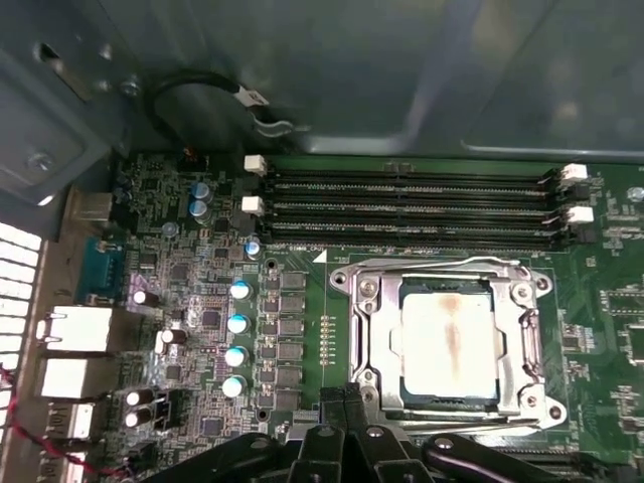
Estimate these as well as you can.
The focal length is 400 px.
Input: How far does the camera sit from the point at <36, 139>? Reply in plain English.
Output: Estimated at 12.3 cm.
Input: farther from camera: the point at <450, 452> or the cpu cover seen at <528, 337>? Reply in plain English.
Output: Probably the cpu cover seen at <528, 337>.
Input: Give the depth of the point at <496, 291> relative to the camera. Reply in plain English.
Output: It's about 17.8 cm away.
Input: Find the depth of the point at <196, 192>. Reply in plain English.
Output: It's 18.8 cm away.
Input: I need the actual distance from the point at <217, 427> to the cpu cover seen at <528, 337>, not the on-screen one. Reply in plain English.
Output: Looks like 14.0 cm.
